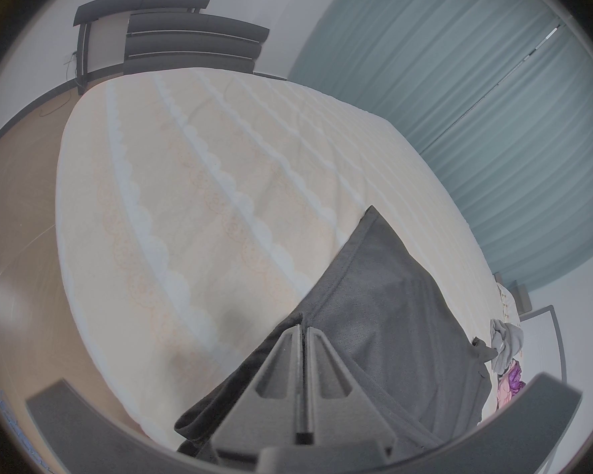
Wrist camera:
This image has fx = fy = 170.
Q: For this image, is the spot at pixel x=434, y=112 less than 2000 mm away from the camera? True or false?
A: true
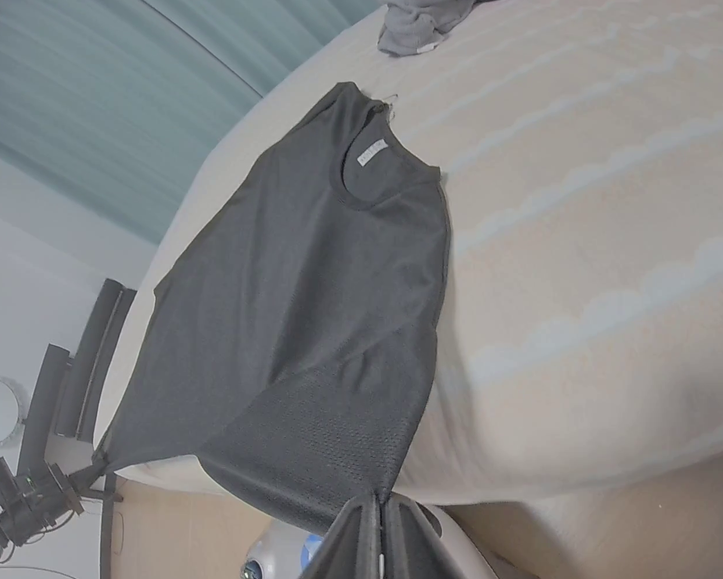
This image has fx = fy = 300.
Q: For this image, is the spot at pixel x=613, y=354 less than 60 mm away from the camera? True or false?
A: false
